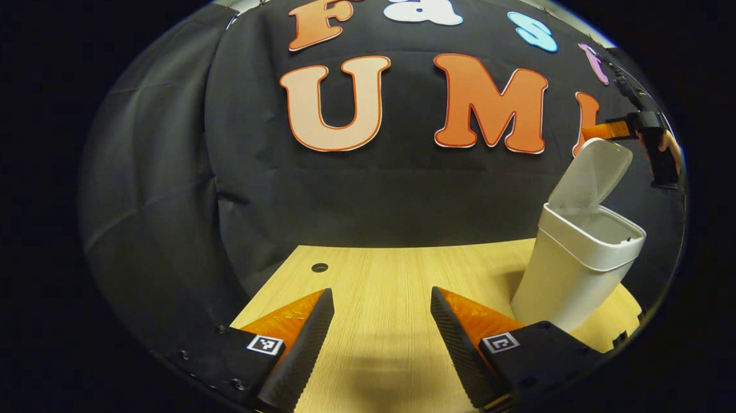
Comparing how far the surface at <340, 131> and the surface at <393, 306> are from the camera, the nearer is the surface at <393, 306>.
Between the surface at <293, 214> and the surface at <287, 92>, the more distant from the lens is the surface at <293, 214>.
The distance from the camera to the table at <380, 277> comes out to 55.2 cm.
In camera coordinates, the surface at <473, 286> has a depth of 46.7 cm.
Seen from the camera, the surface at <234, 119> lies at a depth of 42.3 cm.
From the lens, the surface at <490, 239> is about 63.3 cm away.
